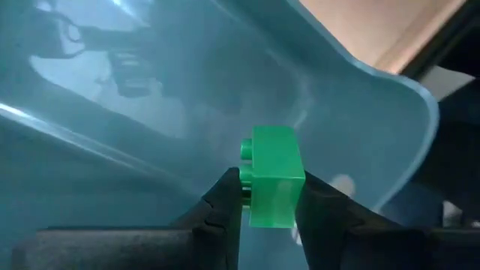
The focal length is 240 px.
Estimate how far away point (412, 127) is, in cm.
10.1
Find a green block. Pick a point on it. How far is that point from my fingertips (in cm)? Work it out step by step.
Where the fingertips would meet: pixel (264, 179), depth ≈ 11.0 cm
Green block: pixel (273, 176), depth ≈ 8.7 cm
Ahead = object depth − fingertip depth = 8.7 − 11.0 = -2.3 cm
Right of the fingertips ≈ 0.1 cm
Down from the fingertips ≈ -0.5 cm
Distance = √(ahead² + right² + down²) = √((-2.3)² + 0.1² + (-0.5)²) = 2.4 cm
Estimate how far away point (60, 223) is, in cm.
11.0
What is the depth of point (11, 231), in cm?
9.7
